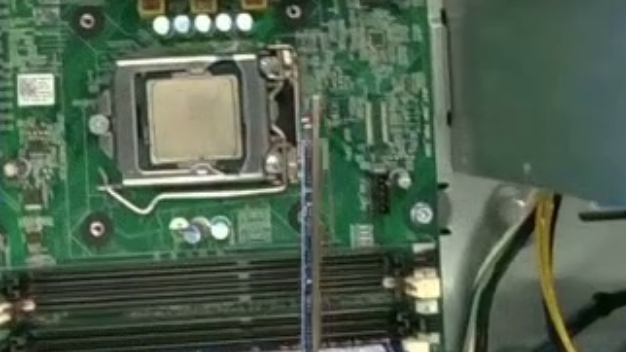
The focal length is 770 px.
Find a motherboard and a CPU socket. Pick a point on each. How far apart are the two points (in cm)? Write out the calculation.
Motherboard: pixel (47, 34), depth ~ 27.9 cm
CPU socket: pixel (208, 121), depth ~ 27.5 cm
Gap across the image ~ 6.7 cm
Depth gap = 27.9 - 27.5 = 0.4 cm
Total distance = sqrt(gap across the image**2 + depth gap**2) = sqrt(6.7**2 + 0.4**2) = 6.7 cm
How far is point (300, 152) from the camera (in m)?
0.28
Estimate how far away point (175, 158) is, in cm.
27.5
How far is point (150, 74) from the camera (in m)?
0.28
